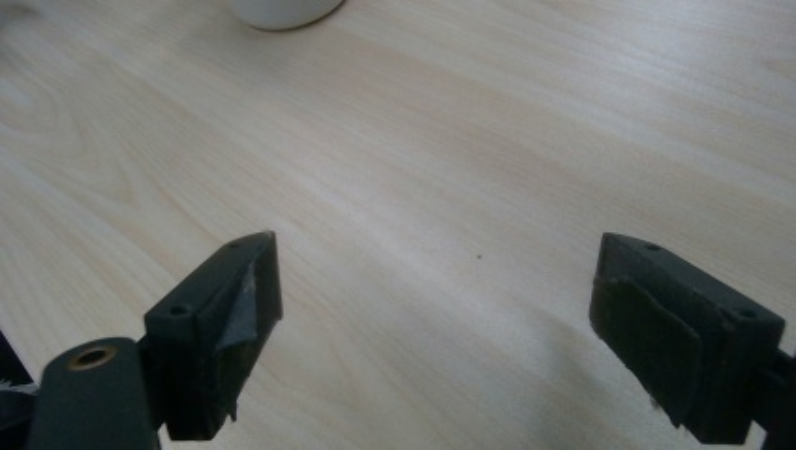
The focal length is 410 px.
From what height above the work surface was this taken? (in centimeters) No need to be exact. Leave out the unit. 13
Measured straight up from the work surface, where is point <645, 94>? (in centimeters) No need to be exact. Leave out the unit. 0
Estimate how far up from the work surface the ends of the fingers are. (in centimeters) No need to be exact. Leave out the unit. 3
